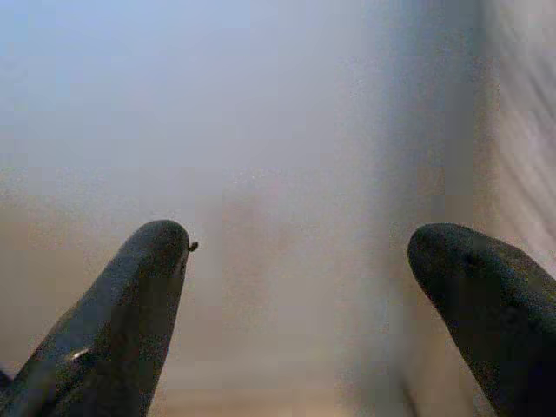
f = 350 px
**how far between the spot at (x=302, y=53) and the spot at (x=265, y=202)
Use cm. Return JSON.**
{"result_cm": 18.0}

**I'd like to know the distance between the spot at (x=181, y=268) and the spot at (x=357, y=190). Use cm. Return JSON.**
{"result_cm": 36.1}

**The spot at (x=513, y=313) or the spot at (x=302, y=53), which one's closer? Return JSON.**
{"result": "spot at (x=513, y=313)"}

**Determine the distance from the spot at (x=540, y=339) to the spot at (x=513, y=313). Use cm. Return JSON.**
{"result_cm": 0.6}

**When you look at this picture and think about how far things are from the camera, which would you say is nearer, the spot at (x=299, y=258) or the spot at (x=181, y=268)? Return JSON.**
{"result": "spot at (x=181, y=268)"}

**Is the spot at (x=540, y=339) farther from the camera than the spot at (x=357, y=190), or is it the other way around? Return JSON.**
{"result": "spot at (x=357, y=190)"}

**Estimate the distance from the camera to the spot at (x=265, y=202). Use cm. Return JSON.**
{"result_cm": 44.0}

